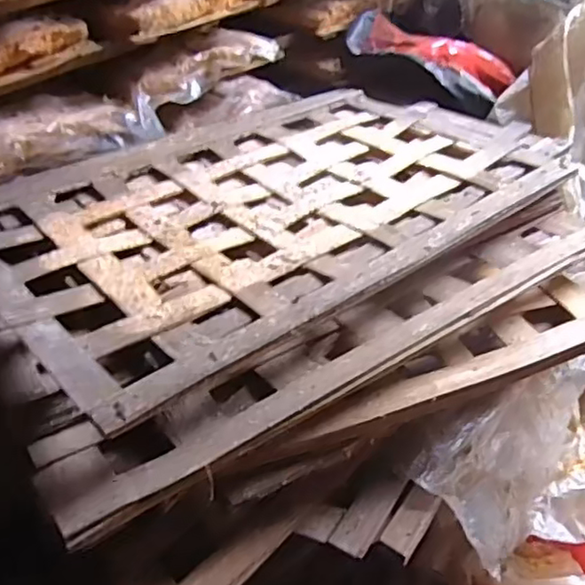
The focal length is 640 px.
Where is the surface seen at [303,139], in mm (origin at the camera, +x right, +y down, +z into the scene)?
(13, -178, 743)

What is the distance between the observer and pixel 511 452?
1.909 ft

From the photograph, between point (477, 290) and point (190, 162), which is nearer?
point (477, 290)

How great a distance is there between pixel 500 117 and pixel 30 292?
2.110 feet

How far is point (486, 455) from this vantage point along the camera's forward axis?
561 millimetres

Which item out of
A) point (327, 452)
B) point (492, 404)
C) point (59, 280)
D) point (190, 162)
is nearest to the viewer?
point (327, 452)

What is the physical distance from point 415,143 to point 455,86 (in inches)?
7.23

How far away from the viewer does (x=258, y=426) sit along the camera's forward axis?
16.59 inches

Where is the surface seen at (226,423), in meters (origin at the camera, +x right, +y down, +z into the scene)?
(-0.043, 0.087, 0.424)

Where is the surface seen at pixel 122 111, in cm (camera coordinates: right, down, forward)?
(-20.1, -21.4, 76.1)

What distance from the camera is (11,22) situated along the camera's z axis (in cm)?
71.0

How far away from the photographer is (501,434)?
58.4 centimetres

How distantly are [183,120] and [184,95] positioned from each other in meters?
0.05

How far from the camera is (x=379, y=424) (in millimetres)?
472

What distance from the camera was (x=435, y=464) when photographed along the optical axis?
20.37 inches

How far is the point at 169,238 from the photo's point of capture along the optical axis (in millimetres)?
565

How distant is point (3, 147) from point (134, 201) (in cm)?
17.7

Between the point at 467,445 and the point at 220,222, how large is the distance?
0.30 metres

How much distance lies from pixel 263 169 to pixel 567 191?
0.39 m

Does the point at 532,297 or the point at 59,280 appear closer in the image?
the point at 59,280

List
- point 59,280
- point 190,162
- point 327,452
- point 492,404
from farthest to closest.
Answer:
point 190,162 > point 492,404 > point 59,280 > point 327,452

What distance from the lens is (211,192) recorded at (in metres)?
0.63

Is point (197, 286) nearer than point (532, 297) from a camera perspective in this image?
Yes
